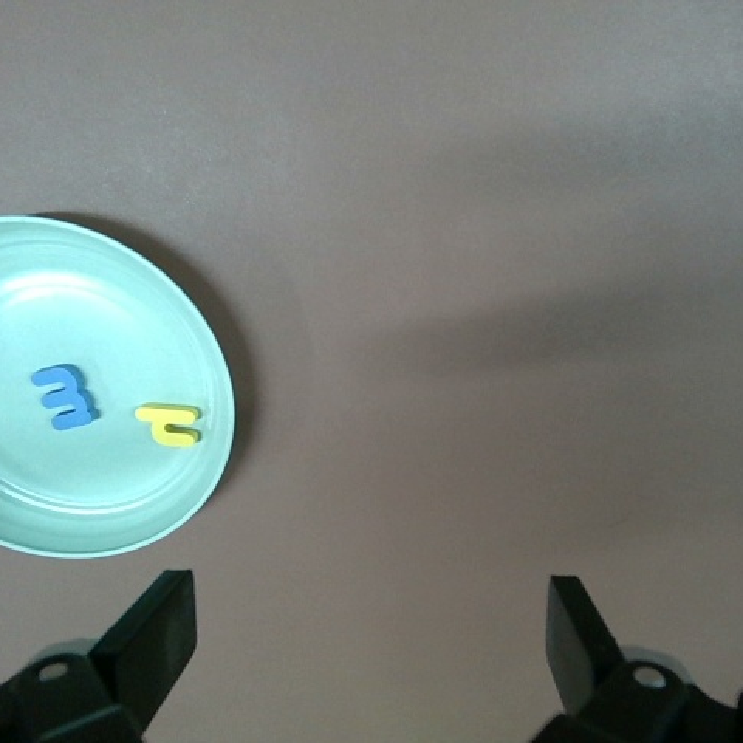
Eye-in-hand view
Question: Would pulling the blue e-like letter at column 64, row 398 to the right bring it closer to the centre of the photo?
Answer: yes

Question: Turning the image 90 degrees counterclockwise, in which half would the green plate at column 3, row 519 land, top or bottom?
Answer: bottom

